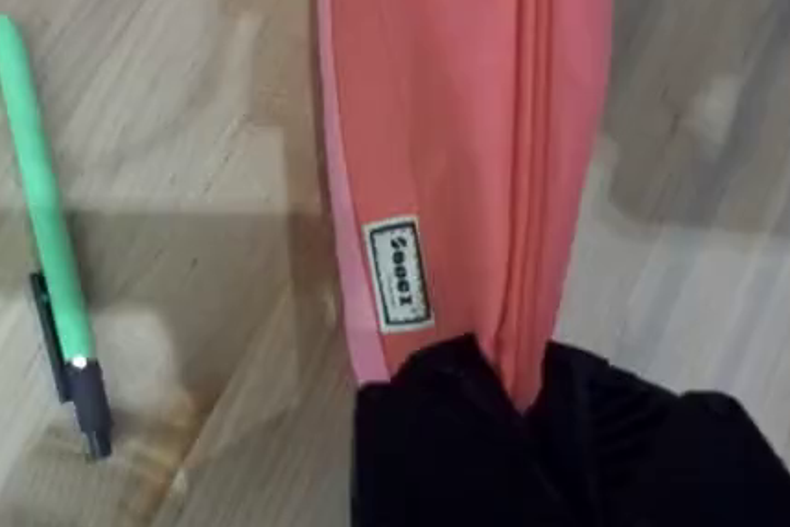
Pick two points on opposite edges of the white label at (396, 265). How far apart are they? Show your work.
Actual size: about 3.6 cm
Endpoints: (389, 220), (407, 329)
Size in the image = sqrt((407 - 389)^2 + (329 - 220)^2) = 110 px
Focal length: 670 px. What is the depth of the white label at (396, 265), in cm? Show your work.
Depth = focal length * actual size / size in the image = 670 * 3.6 / 110 = 21.9 cm
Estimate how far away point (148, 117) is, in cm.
23.3
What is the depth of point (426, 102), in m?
0.20
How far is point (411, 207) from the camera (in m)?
0.21
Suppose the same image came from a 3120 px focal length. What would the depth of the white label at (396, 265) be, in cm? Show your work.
Depth = focal length * actual size / size in the image = 3120 * 3.6 / 110 = 102.1 cm
